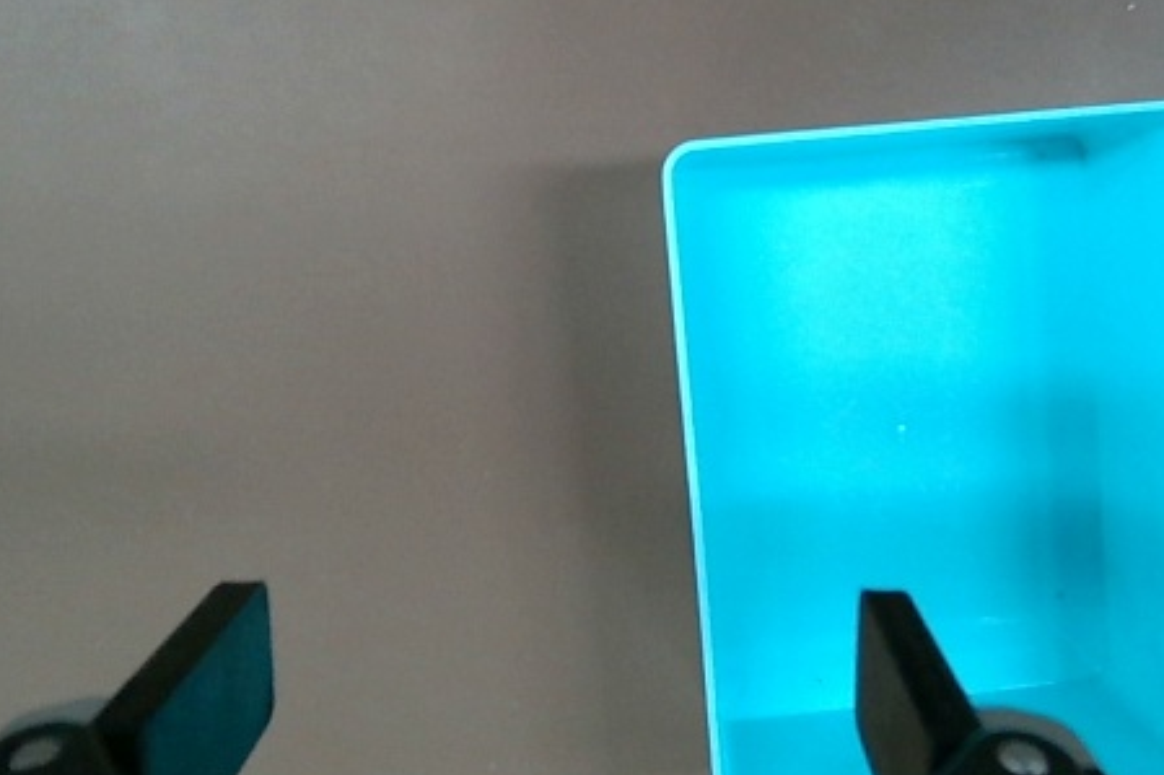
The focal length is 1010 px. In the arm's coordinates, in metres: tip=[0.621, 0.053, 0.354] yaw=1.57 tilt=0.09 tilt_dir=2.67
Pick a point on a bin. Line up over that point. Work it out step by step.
Bin: pixel (944, 130)
Spot straight below the gripper: (585, 337)
Gap right in the picture ≈ 0.158 m
Gap up in the picture ≈ 0.097 m
Picture right, in the arm's axes = (cos(yaw), sin(yaw)) = (cos(1.57), sin(1.57)) = (0.001, 1.000)
Picture up, in the arm's axes = (-sin(yaw), cos(yaw)) = (-1.000, 0.001)
Move = gap right * picture right + gap up * picture up = 0.158 * (0.001, 1.000) + 0.097 * (-1.000, 0.001) = (-0.097, 0.158) m
Target = tip + move = (0.621, 0.053) + (-0.097, 0.158) = (0.524, 0.211) m
Distance to move = sqrt((-0.097)^2 + 0.158^2) = 0.185 m
Lined up already (within 0.02 m)? 0.185 >= 0.02, so no
